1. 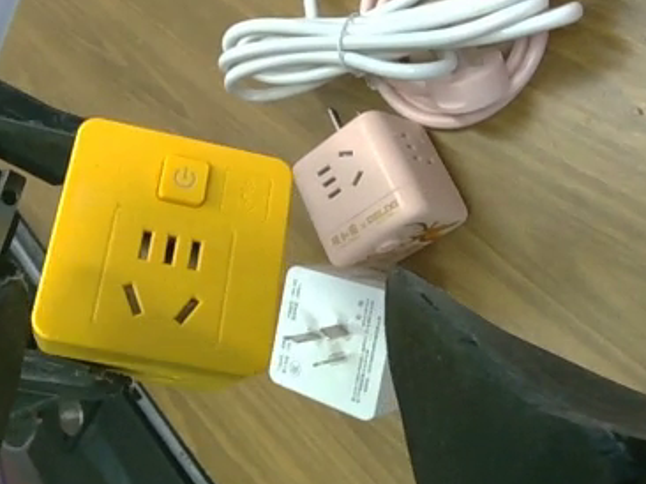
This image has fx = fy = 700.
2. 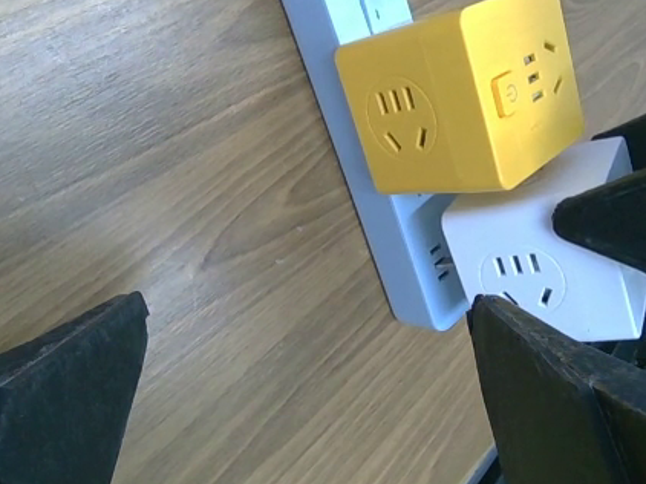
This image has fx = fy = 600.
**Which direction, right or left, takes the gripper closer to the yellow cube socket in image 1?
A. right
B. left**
B

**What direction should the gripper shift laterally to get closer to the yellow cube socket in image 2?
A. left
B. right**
B

